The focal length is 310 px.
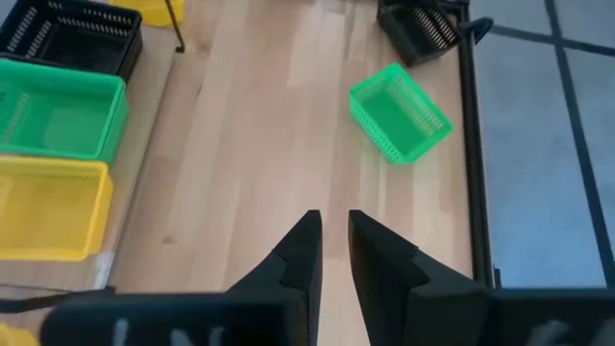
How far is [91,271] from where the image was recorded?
0.375m

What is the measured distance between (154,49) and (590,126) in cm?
211.4

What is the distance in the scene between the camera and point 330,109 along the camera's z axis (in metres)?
0.540

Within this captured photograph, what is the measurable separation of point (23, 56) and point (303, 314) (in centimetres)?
57.1

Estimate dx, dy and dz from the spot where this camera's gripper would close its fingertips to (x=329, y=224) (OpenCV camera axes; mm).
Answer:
(23, 63, 365)

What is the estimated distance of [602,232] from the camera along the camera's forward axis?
1456mm

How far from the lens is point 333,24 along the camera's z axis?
0.602 meters

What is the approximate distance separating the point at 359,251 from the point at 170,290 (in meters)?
0.409

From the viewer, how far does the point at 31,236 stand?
377 mm

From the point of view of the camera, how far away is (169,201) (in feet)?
1.482

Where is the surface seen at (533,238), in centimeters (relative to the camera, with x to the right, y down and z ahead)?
(103.9, 31.0, 139.2)

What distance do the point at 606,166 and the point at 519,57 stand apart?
2.394 feet

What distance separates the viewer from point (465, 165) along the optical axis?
0.540 metres

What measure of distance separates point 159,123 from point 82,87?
110mm

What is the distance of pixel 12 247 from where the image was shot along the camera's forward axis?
370 millimetres

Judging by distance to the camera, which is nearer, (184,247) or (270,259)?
(270,259)

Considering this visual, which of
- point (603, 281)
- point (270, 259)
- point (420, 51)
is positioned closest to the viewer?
point (270, 259)

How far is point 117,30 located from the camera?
463 mm

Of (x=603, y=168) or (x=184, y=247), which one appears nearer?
(x=184, y=247)

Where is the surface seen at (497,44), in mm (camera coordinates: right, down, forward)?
(1078, -719, 1722)

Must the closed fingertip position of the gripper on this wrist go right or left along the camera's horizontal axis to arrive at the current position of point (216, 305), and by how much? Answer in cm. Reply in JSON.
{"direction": "left", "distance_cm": 2.0}

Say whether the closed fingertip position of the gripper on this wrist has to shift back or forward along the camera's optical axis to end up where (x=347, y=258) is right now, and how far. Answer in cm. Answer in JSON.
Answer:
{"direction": "forward", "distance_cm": 35.3}

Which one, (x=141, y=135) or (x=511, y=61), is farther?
(x=511, y=61)

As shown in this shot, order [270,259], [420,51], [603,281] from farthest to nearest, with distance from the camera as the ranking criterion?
[603,281], [420,51], [270,259]

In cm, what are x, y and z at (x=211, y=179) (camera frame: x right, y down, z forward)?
(-14.6, 1.2, 47.1)

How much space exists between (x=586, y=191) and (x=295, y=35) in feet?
5.666

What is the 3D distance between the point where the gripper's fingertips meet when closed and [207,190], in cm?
39.1
